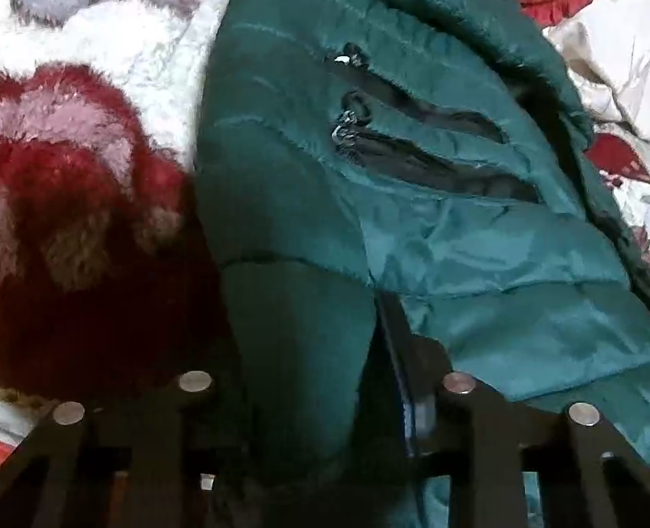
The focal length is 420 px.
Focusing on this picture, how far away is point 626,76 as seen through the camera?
0.58 meters

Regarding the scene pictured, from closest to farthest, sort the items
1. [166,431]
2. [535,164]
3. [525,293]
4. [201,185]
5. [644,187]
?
[166,431], [201,185], [525,293], [535,164], [644,187]

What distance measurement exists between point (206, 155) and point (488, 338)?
0.11 m

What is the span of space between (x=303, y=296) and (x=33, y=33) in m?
0.13

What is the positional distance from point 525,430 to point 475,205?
107 millimetres

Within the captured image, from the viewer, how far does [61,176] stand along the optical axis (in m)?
0.10

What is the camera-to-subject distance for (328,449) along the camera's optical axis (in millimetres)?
81

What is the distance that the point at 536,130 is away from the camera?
0.22 metres

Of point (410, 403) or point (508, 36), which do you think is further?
point (508, 36)

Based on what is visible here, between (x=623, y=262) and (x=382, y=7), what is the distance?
7.66 inches

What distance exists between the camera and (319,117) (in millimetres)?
141

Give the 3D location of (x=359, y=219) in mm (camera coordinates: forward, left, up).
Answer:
(132, -11, 14)

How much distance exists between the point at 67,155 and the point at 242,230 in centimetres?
5.7

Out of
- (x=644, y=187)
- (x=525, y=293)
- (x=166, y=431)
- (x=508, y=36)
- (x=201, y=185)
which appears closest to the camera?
(x=166, y=431)

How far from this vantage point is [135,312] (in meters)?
0.12

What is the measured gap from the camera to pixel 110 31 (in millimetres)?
116

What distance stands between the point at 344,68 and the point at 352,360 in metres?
0.12

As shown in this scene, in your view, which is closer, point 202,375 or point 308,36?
point 202,375

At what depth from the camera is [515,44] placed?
25.7 cm

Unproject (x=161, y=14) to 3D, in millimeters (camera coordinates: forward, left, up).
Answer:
(128, 62, 91)

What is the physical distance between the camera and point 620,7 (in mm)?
545

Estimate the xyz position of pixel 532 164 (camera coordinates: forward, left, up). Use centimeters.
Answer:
(19.3, -10.7, 4.8)
